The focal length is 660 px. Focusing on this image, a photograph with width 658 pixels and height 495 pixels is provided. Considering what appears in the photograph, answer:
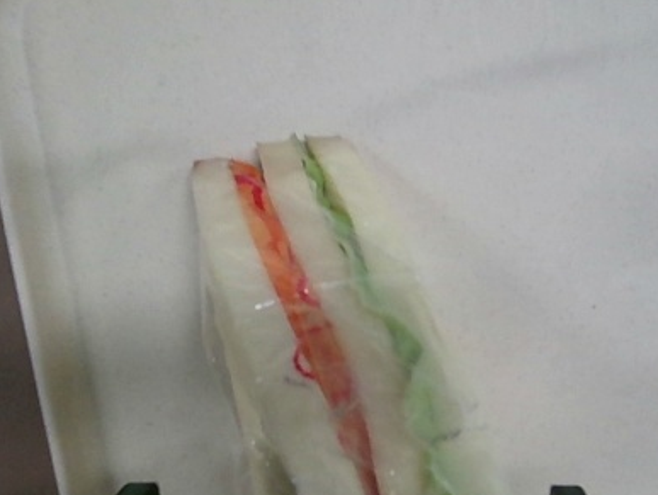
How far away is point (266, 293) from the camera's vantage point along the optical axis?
0.547ft

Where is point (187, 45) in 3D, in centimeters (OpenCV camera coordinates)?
(-4.2, -6.1, 20.9)

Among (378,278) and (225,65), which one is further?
(225,65)

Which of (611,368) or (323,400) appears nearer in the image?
(323,400)

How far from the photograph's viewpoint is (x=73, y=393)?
0.21m

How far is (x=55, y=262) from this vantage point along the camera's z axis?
8.31 inches

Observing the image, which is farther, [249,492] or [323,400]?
[249,492]

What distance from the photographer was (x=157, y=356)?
0.21 m

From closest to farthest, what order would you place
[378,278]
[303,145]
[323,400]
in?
[323,400], [378,278], [303,145]

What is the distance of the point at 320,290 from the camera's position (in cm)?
16.6

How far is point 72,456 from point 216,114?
115 millimetres

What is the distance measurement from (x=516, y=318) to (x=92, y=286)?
5.28 inches

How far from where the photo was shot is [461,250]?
0.21 m

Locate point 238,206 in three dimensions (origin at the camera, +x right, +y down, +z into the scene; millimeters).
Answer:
(-25, -11, 190)

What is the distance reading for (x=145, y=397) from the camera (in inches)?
8.38

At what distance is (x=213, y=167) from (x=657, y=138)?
0.14 meters

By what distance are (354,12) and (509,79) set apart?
0.05 m

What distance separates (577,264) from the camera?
0.695ft

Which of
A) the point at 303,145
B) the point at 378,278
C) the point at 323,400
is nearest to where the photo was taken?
the point at 323,400

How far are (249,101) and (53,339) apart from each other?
0.309 ft

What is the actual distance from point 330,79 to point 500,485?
0.13 meters

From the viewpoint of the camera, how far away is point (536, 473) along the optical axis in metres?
0.21

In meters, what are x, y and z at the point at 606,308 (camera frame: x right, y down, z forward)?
(0.094, 0.021, 0.213)
